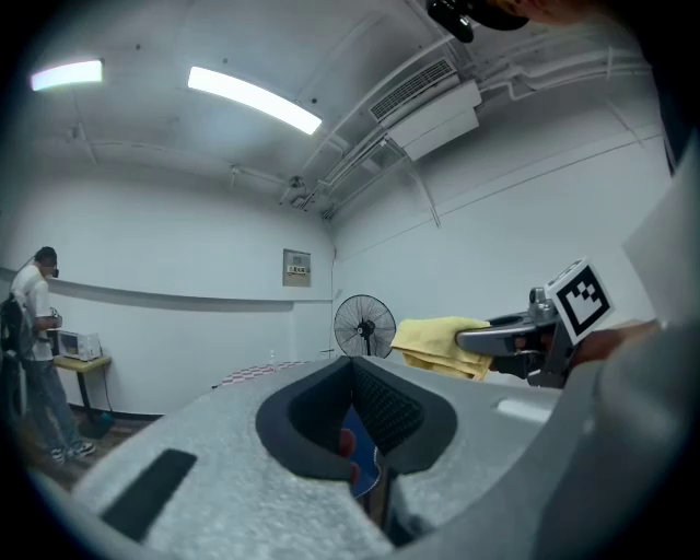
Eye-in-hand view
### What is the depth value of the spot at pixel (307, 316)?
I'd estimate 235.8 centimeters.

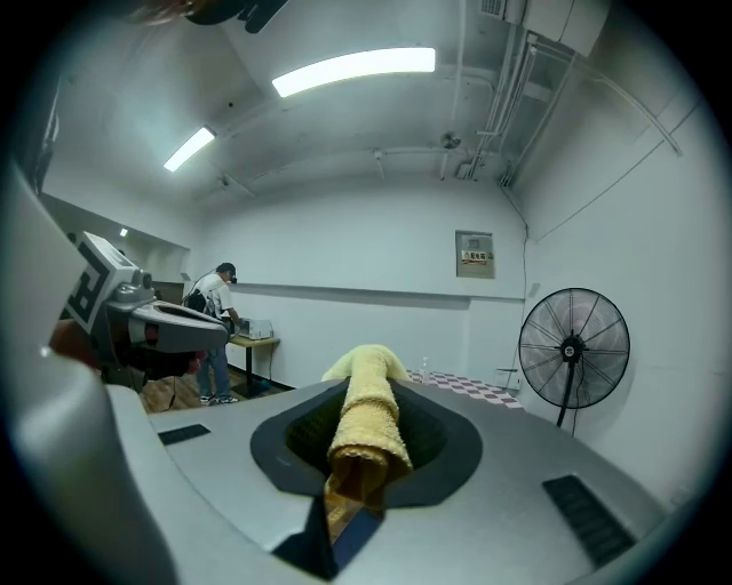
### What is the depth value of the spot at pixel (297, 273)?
I'd estimate 211.4 centimeters.

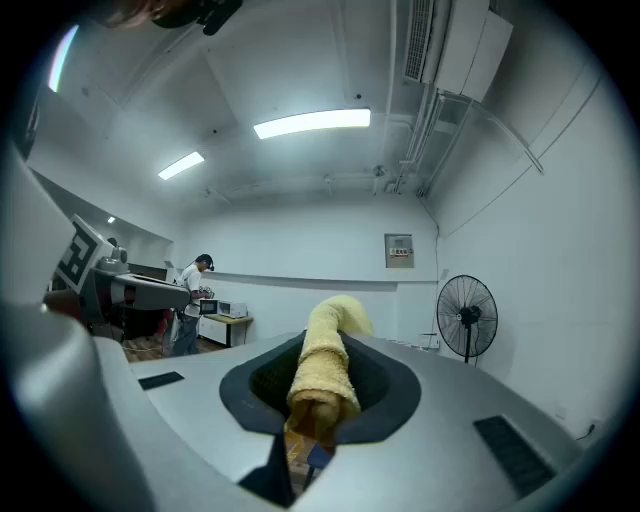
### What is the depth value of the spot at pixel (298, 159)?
I'd estimate 204.8 centimeters.

